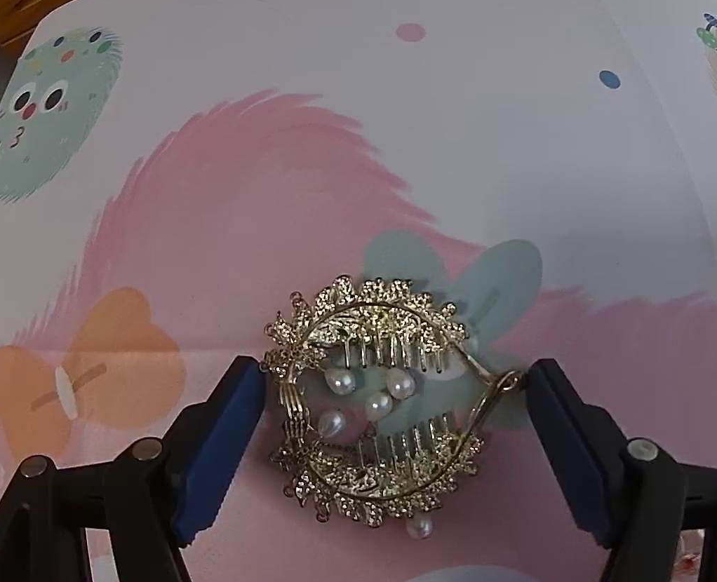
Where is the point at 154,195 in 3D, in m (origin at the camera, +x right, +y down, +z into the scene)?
(-0.081, -0.035, 0.153)

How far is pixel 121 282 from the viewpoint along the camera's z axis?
0.146 metres

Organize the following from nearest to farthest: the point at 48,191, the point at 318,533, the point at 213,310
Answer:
the point at 318,533 < the point at 213,310 < the point at 48,191

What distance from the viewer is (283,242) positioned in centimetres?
14.4

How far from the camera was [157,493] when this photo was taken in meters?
0.072

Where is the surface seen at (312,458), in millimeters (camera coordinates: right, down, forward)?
(-15, 51, 125)

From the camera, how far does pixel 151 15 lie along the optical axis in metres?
0.184

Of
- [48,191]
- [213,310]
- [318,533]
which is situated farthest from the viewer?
[48,191]

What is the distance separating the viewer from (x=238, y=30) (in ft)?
0.565

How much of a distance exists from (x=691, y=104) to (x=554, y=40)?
0.075 metres

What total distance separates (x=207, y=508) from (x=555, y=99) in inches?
7.11

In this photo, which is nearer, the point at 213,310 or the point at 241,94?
the point at 213,310

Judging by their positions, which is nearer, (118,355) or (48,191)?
(118,355)

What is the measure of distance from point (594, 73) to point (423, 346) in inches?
5.53

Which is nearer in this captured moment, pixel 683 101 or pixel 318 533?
pixel 318 533

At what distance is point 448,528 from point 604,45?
212mm

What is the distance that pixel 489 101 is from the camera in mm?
151

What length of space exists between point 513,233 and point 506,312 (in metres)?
0.027

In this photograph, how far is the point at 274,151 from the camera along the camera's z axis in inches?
6.02

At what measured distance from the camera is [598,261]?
0.433 feet

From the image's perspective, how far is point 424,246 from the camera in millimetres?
139

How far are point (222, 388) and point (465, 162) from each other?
0.358ft

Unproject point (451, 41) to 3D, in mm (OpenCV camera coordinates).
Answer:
(39, -107, 160)
